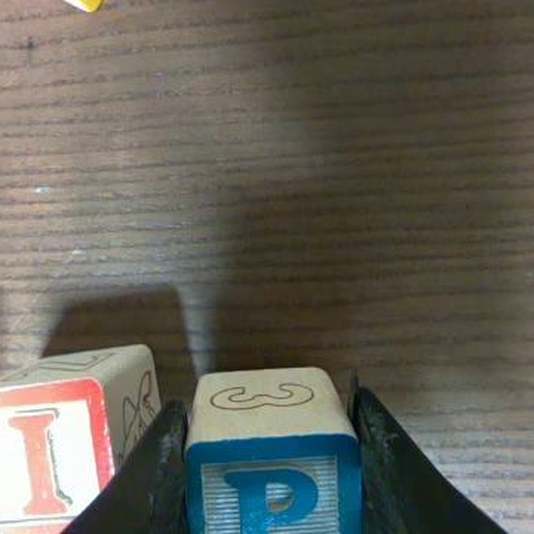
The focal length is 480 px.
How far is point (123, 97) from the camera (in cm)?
11.7
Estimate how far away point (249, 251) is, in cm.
11.5
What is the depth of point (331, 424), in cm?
8.3
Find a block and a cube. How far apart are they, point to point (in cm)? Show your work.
Block: pixel (272, 445), depth: about 8.0 cm
Cube: pixel (54, 422), depth: about 8.9 cm
Offset in the image plane: about 4.0 cm
Depth offset = 8.9 - 8.0 = 0.9 cm
Straight-line distance = sqrt(offset in the image plane^2 + depth offset^2) = sqrt(4.0^2 + 0.9^2) = 4.1 cm
